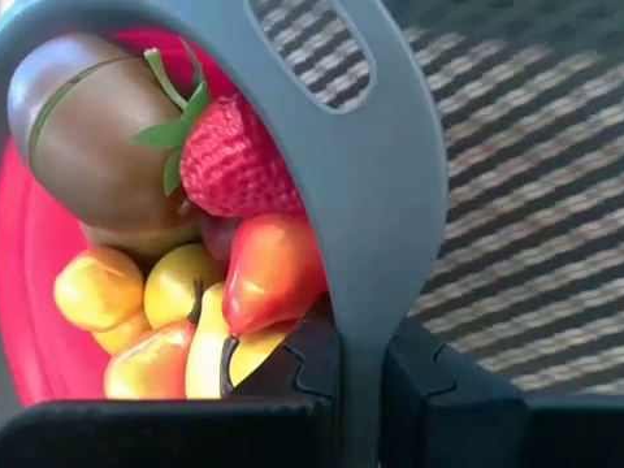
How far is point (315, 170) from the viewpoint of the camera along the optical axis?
0.259 feet

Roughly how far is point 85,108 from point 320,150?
7.5 cm

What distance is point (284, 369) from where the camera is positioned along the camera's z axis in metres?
0.065

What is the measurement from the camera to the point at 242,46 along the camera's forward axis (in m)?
0.081

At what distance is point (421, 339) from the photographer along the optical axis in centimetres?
7.7

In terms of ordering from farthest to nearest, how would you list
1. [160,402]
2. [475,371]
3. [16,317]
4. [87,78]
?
[16,317] → [87,78] → [475,371] → [160,402]

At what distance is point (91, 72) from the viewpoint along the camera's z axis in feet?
0.378

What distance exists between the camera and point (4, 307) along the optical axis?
0.179m

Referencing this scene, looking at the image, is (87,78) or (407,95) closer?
(407,95)

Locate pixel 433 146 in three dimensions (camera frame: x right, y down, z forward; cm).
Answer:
(2.3, -1.7, 8.0)

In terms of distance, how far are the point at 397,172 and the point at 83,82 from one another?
0.091 meters

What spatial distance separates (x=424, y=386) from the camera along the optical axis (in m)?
0.061

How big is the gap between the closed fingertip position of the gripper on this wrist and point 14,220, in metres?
0.156

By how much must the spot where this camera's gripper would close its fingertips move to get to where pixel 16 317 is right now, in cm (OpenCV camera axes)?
(-13.7, 1.7, 7.0)

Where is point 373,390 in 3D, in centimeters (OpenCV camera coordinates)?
(1.2, 3.0, 8.0)

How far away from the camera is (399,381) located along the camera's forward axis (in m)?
0.068

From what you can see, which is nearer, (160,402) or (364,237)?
(160,402)

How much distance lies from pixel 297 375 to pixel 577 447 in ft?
0.123

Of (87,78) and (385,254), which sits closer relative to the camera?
(385,254)

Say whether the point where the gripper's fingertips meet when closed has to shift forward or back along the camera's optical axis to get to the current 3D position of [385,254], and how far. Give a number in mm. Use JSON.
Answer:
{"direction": "back", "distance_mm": 29}

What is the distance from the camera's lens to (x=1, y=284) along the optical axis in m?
0.179

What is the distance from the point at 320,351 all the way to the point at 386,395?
0.62 inches

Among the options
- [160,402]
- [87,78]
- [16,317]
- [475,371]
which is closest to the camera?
[160,402]

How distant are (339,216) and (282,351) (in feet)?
0.087

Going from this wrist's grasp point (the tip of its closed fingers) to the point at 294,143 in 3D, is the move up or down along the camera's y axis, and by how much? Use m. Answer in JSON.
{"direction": "up", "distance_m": 0.035}

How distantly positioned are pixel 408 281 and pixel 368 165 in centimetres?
2.3

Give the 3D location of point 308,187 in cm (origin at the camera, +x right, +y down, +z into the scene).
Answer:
(-0.1, -0.9, 7.9)
